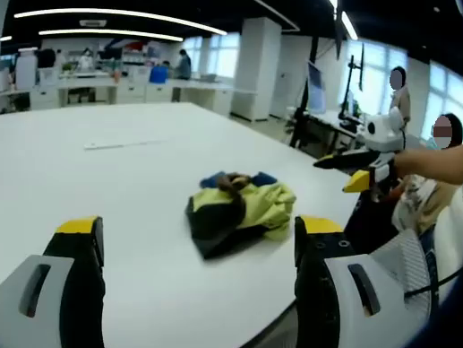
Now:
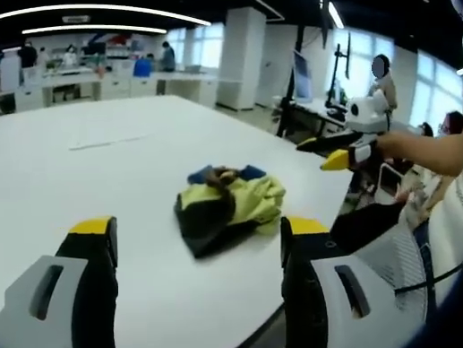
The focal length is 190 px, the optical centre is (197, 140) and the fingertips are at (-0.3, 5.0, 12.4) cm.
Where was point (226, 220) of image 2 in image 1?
[236, 224]
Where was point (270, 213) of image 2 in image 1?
[280, 219]
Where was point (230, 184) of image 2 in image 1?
[242, 189]
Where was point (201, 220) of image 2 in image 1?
[212, 222]
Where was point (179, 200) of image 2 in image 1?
[191, 202]
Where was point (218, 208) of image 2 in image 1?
[228, 211]
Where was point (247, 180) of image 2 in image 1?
[259, 186]
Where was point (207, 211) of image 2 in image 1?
[218, 214]
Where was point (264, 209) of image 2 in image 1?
[274, 214]
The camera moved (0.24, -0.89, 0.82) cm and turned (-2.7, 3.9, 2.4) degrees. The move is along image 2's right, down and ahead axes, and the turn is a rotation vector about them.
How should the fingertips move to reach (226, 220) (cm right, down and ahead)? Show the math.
In image 1: (236, 224)
Lens distortion: small
Corrected for the turn = (236, 224) rotated by (2.7, -3.9, -2.4) degrees = (225, 211)
Shift in y = 211 − 220 = -9 px, too small to triangulate
Estimated depth ≈ 26.8 cm
Right of the camera ≈ 4.5 cm
Down from the camera ≈ 12.1 cm
Offset = (right, down, depth) − fingertips = (4.5, 12.1, 26.8) − (-0.3, 5.0, 12.4) = (4.8, 7.1, 14.4) cm
Between the fingers? no
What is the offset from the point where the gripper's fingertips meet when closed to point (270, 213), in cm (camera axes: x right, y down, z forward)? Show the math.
In image 1: (280, 219)
Lens distortion: too large to triangulate
Estimated depth ≈ 28.1 cm
Right of the camera ≈ 12.1 cm
Down from the camera ≈ 12.1 cm
Offset = (right, down, depth) − fingertips = (12.1, 12.1, 28.1) − (-0.3, 5.0, 12.4) = (12.4, 7.1, 15.7) cm
Between the fingers? no
